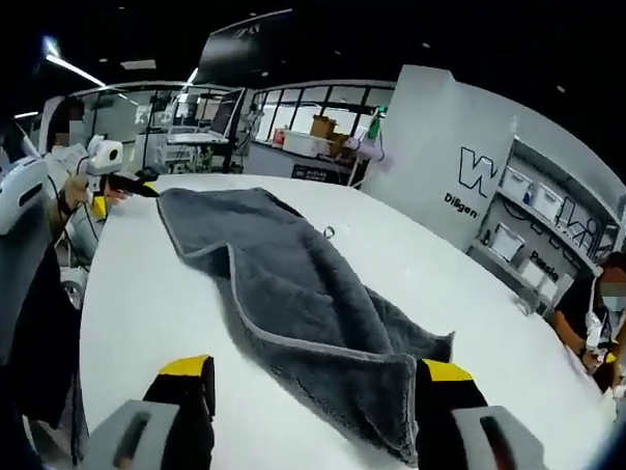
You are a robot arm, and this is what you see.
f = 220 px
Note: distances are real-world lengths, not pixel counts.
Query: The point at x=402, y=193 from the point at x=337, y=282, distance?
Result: 291.2 centimeters
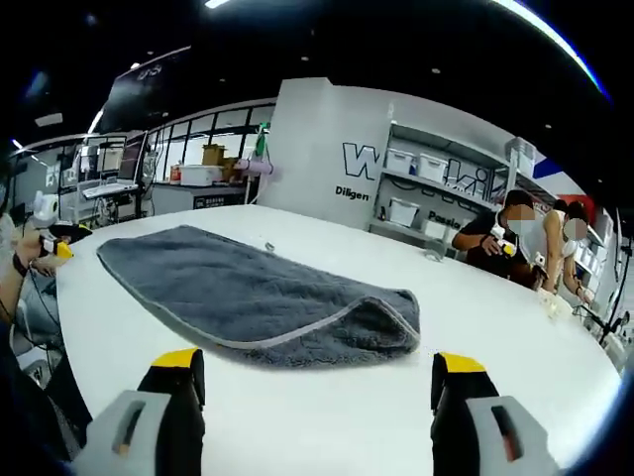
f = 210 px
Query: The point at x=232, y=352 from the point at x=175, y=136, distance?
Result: 608.7 centimeters
